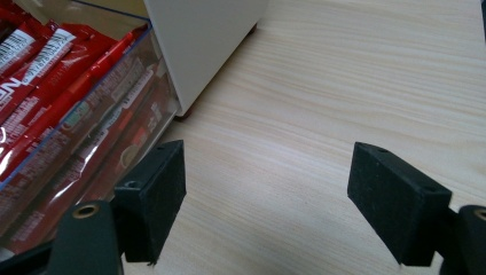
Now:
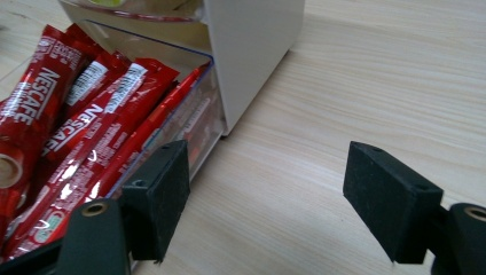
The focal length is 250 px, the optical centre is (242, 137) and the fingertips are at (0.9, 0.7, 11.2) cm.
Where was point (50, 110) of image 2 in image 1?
out of view
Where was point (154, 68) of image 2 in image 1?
[85, 35]
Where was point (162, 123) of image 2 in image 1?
[86, 94]
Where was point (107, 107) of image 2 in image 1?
[23, 78]
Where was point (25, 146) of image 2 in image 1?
out of view
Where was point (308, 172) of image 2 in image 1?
[272, 153]
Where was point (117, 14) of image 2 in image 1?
out of view
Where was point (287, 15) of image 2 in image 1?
out of view
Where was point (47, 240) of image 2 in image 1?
out of view
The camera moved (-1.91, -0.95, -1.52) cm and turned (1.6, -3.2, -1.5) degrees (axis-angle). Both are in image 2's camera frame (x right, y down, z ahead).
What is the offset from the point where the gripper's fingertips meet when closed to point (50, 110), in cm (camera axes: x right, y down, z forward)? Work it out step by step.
In image 1: out of view, so can't triangulate
Depth by eye ≈ 13.1 cm
Right of the camera = (x - centre x) × depth / focal length = (50 - 242) × 13.1 / 250 = -10.1 cm
Down from the camera = (y - centre y) × depth / focal length = (110 - 137) × 13.1 / 250 = -1.4 cm
Offset = (right, down, depth) - fingertips = (-10.1, -1.4, 13.1) - (0.9, 0.7, 11.2) = (-11.0, -2.1, 1.9) cm
Is that point where the fingertips would close? no
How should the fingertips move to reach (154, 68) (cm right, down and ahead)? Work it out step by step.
In image 1: (85, 35)
Lens distortion: small
Corrected for the turn = (85, 35) rotated by (-1.6, 3.2, 1.5) degrees = (108, 42)
Shift in x = 108 - 154 = -46 px
Pixels from centre = 108 - 242 = -134 px
Depth = (focal length × move right - pixels from centre × move ahead) / shift = (250 × (-1.91) - (-134) × (-1.52)) / (-46) = (-477.5 - 203.68) / (-46) = -681.18 / (-46) = 14.8 cm
Right of the camera = (x - centre x) × depth / focal length = (154 - 242) × 14.8 / 250 = -5.2 cm
Down from the camera = (y - centre y) × depth / focal length = (68 - 137) × 14.8 / 250 = -4.1 cm
Offset = (right, down, depth) - fingertips = (-5.2, -4.1, 14.8) - (0.9, 0.7, 11.2) = (-6.1, -4.8, 3.6) cm
Is that point where the fingertips would close? no
